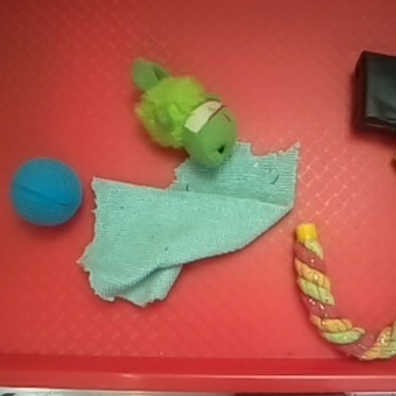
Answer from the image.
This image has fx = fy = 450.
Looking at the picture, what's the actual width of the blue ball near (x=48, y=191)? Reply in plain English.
A grasp on the blue ball near (x=48, y=191) requires a jaw opening of about 39 mm.
